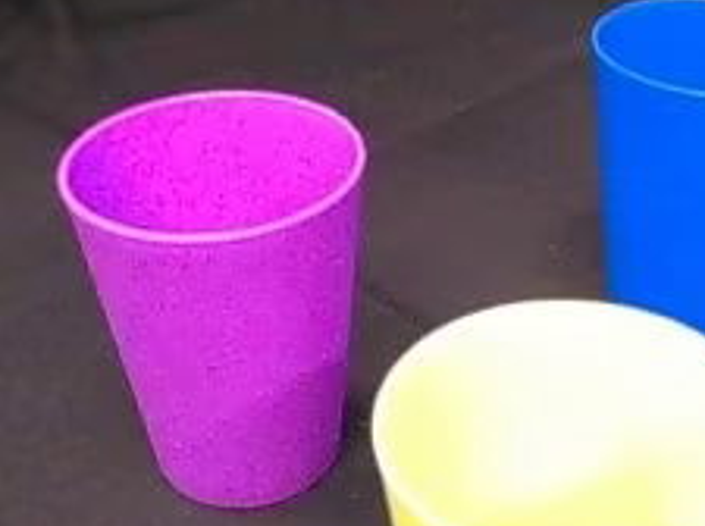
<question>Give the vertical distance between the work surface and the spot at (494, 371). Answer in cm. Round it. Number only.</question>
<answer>7</answer>
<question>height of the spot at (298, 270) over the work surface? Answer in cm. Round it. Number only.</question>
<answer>7</answer>
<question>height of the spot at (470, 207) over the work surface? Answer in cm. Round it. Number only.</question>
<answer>0</answer>
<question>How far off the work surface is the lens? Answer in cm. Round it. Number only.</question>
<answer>21</answer>
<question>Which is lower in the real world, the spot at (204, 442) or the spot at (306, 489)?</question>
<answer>spot at (306, 489)</answer>
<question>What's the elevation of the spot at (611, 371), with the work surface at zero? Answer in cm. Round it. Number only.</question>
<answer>7</answer>
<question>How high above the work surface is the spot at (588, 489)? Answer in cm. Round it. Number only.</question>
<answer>5</answer>
